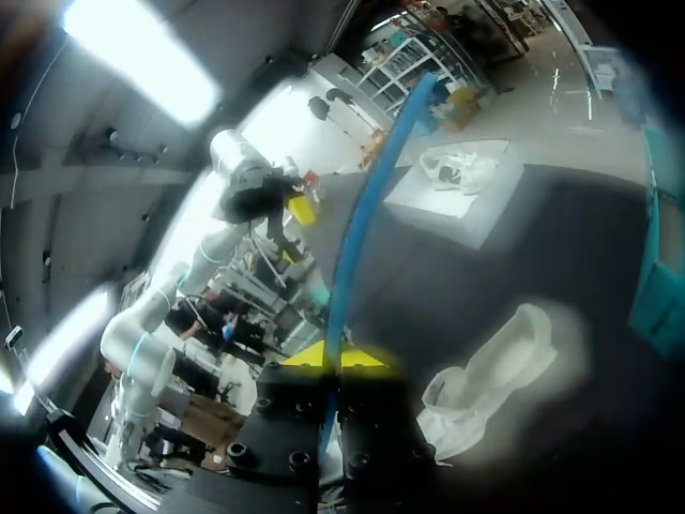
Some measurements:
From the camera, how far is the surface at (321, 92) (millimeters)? Somewhere near 3861 mm.
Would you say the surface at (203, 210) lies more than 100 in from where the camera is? yes
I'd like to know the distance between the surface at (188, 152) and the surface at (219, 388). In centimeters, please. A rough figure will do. approx 447 cm
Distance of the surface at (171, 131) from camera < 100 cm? no
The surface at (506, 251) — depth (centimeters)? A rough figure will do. It's 37 cm away.
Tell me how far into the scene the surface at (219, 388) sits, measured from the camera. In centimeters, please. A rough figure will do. About 324 cm.
